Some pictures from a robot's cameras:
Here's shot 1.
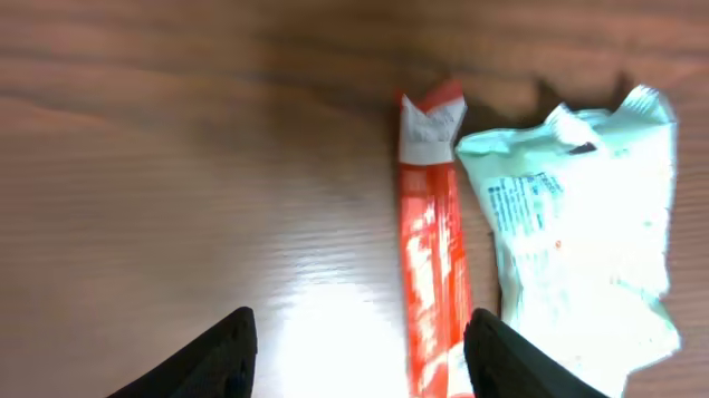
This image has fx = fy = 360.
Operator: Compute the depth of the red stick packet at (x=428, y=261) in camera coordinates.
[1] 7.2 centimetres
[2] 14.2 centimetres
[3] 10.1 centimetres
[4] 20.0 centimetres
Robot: 2
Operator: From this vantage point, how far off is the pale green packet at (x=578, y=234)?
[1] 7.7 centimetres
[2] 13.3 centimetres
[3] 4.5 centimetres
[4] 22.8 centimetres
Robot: 2
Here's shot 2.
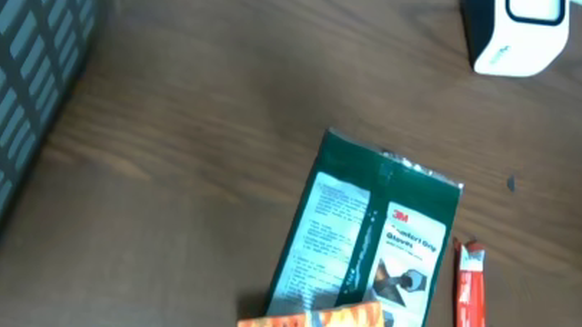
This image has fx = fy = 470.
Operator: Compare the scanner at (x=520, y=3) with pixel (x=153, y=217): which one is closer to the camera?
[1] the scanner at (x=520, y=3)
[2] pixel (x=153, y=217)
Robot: 2
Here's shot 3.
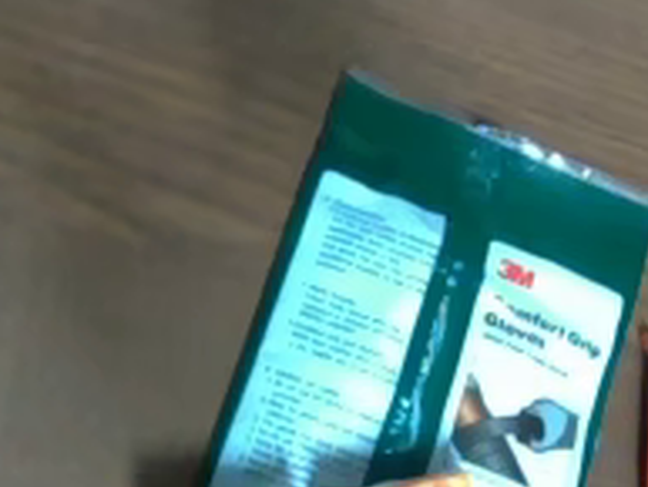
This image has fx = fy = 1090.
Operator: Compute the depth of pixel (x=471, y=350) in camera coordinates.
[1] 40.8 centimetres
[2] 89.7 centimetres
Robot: 1
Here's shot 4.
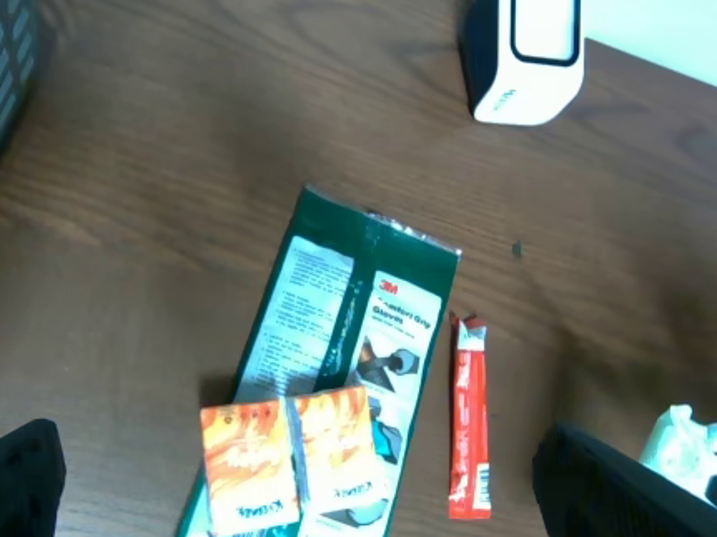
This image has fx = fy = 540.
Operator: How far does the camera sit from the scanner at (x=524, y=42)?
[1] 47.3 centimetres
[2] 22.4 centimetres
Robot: 1
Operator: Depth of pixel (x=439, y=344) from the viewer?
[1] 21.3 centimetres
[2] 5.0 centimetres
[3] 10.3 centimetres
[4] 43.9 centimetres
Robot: 4
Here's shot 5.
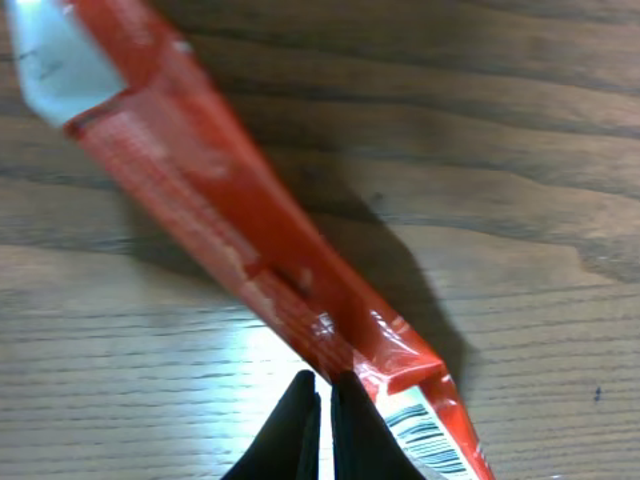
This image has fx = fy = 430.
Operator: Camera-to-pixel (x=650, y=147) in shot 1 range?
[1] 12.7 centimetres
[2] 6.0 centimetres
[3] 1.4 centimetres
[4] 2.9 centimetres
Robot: 1
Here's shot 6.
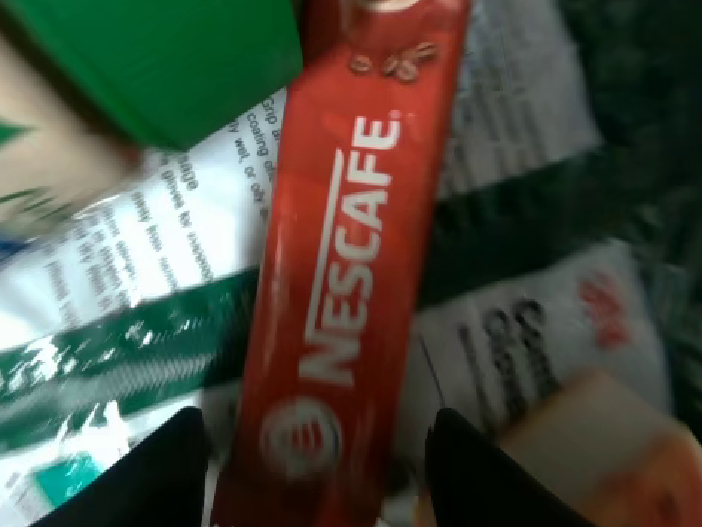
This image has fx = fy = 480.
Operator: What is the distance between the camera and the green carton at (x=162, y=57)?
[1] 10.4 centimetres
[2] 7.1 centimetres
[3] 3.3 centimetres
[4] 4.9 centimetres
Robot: 4
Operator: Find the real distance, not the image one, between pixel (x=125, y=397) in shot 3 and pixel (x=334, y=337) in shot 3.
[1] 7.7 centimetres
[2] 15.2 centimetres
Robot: 1
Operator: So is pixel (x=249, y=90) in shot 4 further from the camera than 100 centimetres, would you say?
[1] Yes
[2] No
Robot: 2
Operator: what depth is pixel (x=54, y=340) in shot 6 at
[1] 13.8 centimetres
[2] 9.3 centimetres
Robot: 2
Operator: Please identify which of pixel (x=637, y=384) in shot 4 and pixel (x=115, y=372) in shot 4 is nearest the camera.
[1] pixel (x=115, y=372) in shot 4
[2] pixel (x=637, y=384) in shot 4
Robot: 1
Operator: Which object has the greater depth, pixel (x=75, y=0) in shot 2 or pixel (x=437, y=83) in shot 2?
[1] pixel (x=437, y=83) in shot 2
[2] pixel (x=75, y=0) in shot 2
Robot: 1
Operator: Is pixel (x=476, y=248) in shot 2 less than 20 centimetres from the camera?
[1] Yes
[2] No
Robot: 2
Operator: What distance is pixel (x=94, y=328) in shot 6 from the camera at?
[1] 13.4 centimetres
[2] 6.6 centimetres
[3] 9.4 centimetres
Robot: 3
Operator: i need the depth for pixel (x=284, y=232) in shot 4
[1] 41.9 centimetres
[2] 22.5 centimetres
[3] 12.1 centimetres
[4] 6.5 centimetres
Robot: 1
